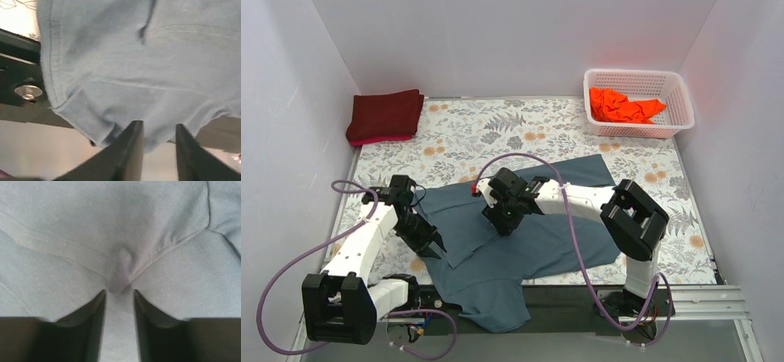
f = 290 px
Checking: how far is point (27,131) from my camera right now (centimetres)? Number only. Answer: 33.9
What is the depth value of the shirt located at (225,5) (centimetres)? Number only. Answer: 18.2
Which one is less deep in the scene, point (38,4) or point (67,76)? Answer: point (38,4)
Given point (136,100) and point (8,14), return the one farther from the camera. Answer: point (136,100)
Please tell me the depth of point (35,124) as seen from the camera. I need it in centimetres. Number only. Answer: 32.2
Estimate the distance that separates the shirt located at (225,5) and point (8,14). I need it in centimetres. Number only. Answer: 13.1
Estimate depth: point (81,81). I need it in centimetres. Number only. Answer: 24.4
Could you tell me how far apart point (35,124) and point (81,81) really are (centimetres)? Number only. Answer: 10.6
